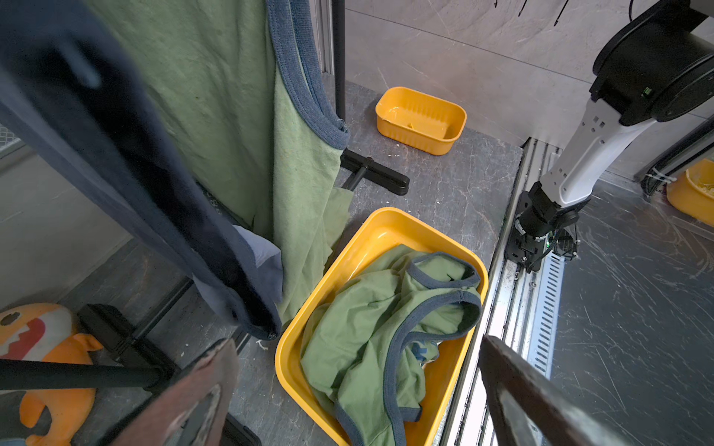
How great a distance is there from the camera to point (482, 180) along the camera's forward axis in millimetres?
666

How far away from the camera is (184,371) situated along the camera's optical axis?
0.251 feet

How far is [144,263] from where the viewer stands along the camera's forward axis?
0.52 metres

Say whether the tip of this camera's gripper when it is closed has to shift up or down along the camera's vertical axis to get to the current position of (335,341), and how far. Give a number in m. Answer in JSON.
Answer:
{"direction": "down", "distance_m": 0.137}

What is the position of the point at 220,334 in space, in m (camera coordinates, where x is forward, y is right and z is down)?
(0.451, -0.246, 0.206)

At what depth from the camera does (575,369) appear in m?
0.44

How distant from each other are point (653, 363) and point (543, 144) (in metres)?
0.53

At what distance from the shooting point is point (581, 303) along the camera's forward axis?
0.50m

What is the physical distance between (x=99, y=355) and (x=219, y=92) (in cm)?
50.7

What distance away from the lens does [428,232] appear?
502 mm

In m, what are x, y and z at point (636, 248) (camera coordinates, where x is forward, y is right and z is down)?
(0.568, 0.638, 0.077)

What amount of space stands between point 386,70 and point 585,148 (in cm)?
65.1

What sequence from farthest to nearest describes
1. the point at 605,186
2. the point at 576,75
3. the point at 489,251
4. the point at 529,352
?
the point at 605,186 → the point at 576,75 → the point at 489,251 → the point at 529,352

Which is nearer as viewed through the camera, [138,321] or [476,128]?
[138,321]

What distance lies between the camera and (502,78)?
69.6cm

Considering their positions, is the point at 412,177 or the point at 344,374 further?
the point at 412,177

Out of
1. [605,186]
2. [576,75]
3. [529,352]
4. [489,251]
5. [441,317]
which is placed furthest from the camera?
[605,186]

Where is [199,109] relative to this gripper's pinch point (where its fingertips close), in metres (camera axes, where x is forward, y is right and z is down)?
(0.114, -0.132, -0.131)

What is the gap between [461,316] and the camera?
0.41m

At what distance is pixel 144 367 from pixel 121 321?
102 mm

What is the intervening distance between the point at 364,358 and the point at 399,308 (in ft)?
0.29

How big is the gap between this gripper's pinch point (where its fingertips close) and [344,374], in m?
0.34

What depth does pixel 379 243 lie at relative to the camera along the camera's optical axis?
1.793ft

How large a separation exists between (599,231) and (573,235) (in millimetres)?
69

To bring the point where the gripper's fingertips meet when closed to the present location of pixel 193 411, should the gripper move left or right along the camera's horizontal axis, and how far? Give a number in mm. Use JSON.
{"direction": "left", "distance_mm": 49}

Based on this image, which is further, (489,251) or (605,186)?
(605,186)

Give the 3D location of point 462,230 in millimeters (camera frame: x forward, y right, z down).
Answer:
(585, 249, 37)
